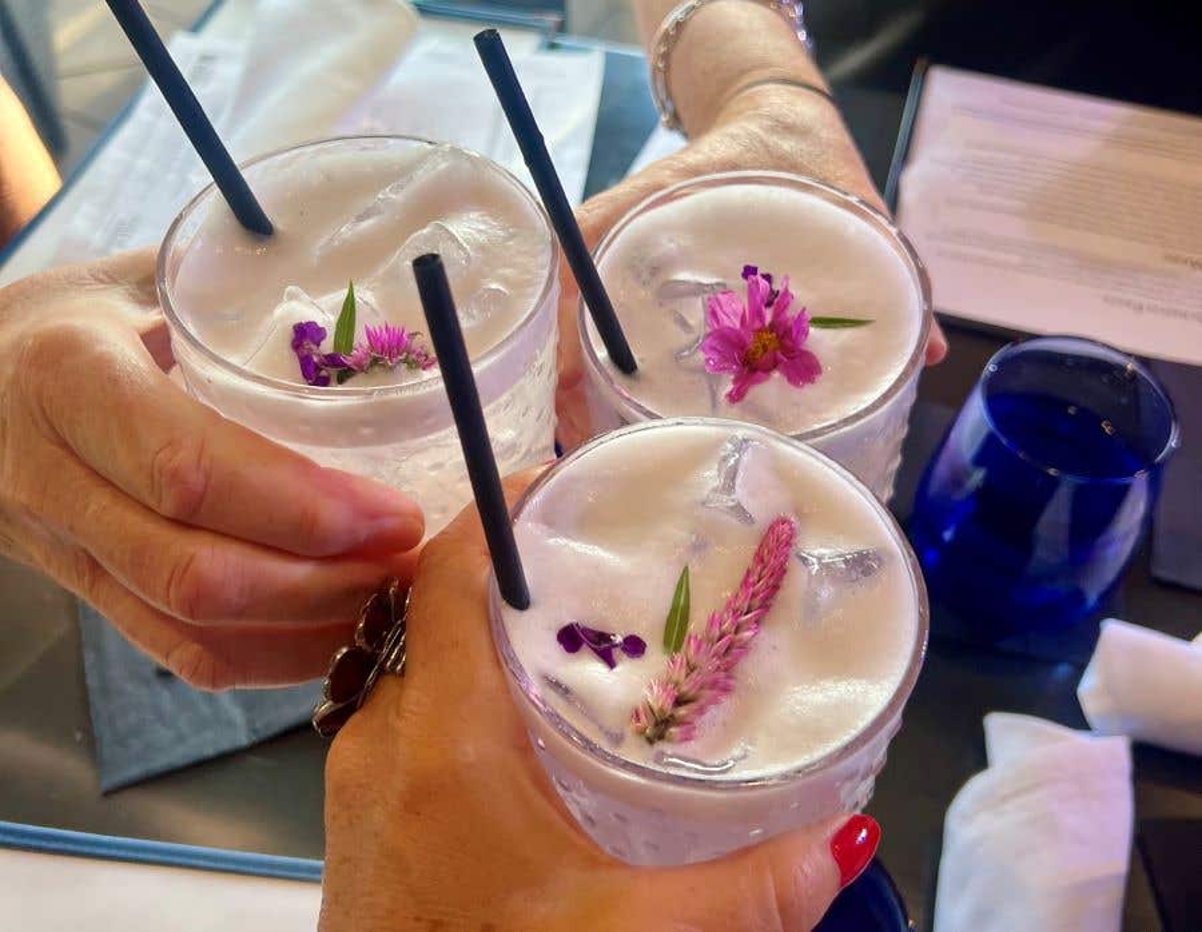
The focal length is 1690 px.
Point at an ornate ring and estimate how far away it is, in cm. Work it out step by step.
Position in the image: (365, 658)
Endpoints: (321, 735), (404, 589)
Apparent size = sqrt((404 - 321)^2 + (735 - 589)^2) = 168 px
Real size ≈ 4.3 cm
Distance from the camera = focal length * real size / apparent size = 1690 * 4.3 / 168 = 43.3 cm
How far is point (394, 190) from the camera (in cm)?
48.3
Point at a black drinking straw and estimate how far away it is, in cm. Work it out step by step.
Position in the image: (472, 426)
Endpoints: (424, 255), (520, 608)
Apparent size = sqrt((520 - 424)^2 + (608 - 255)^2) = 366 px
Real size ≈ 8.1 cm
Distance from the camera = focal length * real size / apparent size = 1690 * 8.1 / 366 = 37.4 cm
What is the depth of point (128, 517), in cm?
43.7
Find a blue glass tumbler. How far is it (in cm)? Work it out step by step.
Position in the image: (1043, 486)
Endpoints: (968, 630), (1115, 350)
Apparent size = sqrt((1115 - 968)^2 + (630 - 350)^2) = 316 px
Real size ≈ 9.5 cm
Distance from the camera = focal length * real size / apparent size = 1690 * 9.5 / 316 = 50.8 cm
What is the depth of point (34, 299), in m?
0.48
